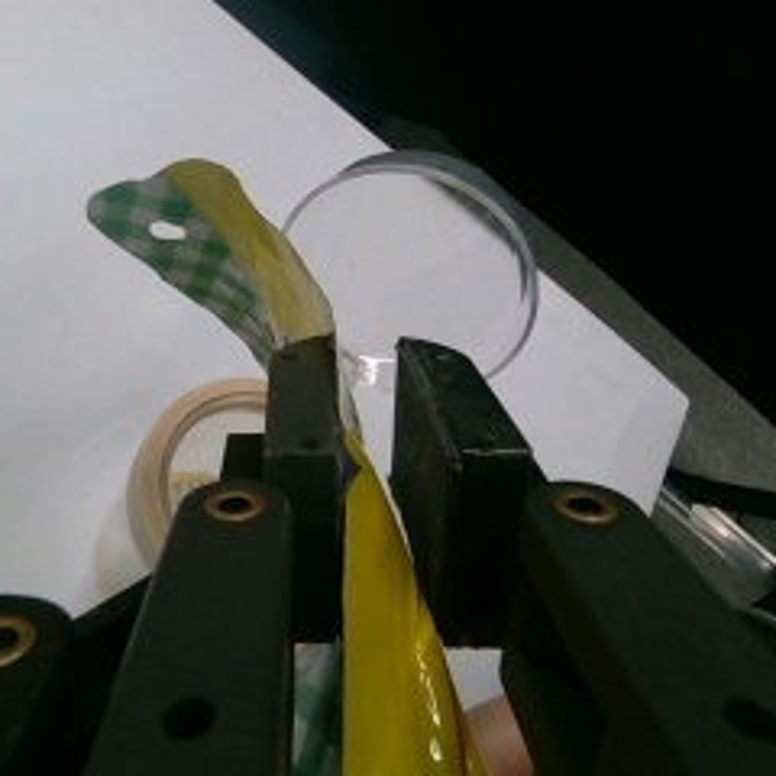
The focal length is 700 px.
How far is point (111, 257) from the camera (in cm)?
35.2
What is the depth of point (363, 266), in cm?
21.5
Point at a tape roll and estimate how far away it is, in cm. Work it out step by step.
Pixel: (166, 476)
Edges: (129, 526), (244, 378)
Apparent span = √((244 − 129)² + (526 − 378)²) = 187 px
Real span ≈ 6.1 cm
Depth = focal length × real span / apparent span = 700 × 6.1 / 187 = 22.8 cm
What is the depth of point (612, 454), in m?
0.416
